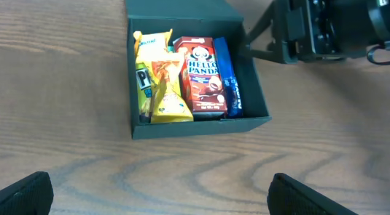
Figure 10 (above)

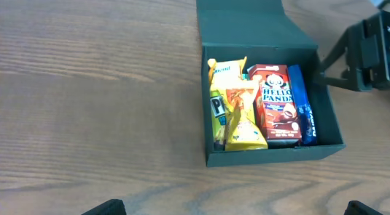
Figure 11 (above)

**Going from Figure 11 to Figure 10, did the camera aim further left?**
no

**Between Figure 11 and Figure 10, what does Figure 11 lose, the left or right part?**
right

